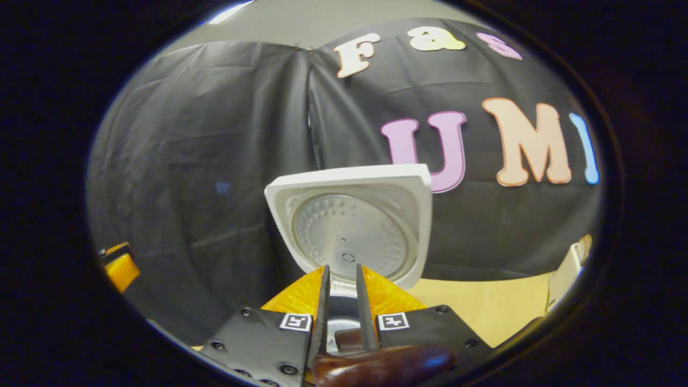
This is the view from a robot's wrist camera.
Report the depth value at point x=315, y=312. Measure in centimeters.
Looks like 7.5 centimeters.
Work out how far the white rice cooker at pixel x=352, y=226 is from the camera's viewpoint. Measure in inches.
The camera is 9.1 inches from the white rice cooker at pixel x=352, y=226.
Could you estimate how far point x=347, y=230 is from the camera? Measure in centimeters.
The depth is 24.0 centimeters.
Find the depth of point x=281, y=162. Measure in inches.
About 28.4 inches from the camera.
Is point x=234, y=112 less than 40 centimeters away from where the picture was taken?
Nope.
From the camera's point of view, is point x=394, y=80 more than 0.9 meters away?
Nope.
